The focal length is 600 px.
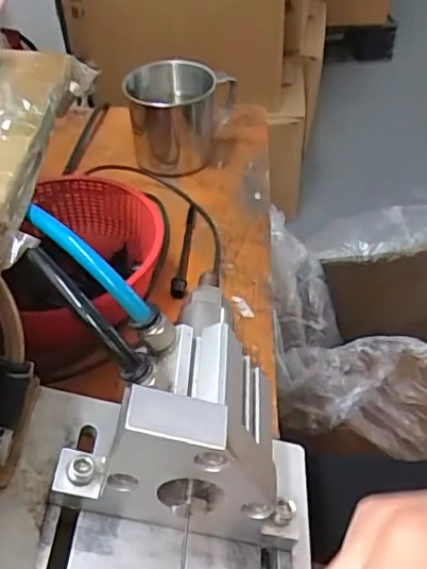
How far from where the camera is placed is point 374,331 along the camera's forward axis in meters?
1.124

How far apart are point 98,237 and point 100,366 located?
4.92 inches

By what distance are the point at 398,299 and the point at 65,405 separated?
0.824 metres

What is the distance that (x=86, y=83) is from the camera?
360 mm

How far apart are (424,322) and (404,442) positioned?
385 millimetres

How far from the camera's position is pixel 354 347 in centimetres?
71.8

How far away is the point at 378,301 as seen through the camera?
1022mm

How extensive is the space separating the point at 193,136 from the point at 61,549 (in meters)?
0.362

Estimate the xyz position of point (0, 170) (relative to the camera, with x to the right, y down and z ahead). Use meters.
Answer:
(-0.091, -0.049, 0.259)

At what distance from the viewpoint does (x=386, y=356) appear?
703 millimetres

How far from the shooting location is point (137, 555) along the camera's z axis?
0.244 metres

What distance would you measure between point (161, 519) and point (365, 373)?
0.490 meters

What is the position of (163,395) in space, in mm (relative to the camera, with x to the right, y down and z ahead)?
(-19, 41, 222)

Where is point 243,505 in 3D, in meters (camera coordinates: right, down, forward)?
(0.012, 0.089, 0.240)

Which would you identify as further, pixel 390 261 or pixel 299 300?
pixel 390 261

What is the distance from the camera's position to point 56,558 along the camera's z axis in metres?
0.233

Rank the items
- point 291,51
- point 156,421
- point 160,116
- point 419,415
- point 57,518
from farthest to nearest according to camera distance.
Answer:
point 291,51 > point 419,415 > point 160,116 > point 57,518 > point 156,421

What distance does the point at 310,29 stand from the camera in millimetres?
1772

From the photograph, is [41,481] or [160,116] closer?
[41,481]

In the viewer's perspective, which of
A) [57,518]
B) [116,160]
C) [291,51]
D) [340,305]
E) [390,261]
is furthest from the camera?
[291,51]

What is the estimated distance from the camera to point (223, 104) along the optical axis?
0.537 meters

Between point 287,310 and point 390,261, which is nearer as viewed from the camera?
point 287,310

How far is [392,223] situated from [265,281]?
0.568 meters
